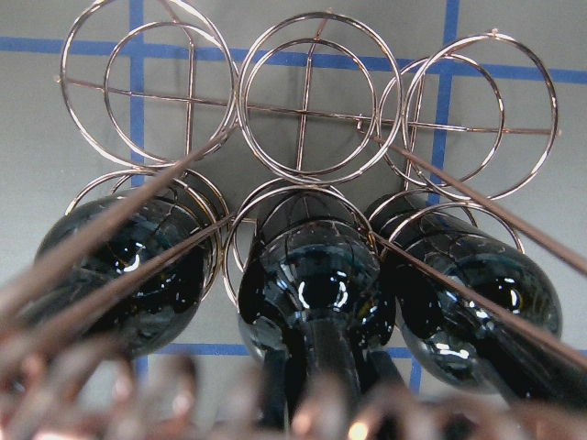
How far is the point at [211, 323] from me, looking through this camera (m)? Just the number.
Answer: 0.356
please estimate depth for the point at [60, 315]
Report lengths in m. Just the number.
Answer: 0.144
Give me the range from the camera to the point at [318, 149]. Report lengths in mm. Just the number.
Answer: 335
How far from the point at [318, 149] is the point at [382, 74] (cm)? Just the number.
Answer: 7.5
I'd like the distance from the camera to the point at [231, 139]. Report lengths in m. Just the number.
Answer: 0.329
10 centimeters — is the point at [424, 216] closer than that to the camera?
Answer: No
